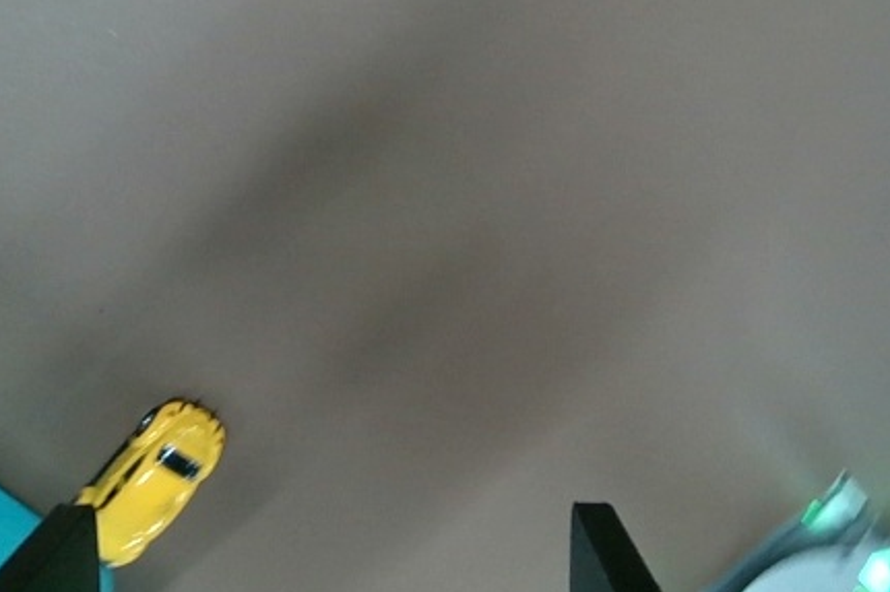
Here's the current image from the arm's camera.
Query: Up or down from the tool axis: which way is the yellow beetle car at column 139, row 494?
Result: down
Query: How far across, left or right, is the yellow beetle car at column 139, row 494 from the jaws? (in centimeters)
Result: 12.3 to the left
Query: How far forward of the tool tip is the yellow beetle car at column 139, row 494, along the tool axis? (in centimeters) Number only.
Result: 25.4
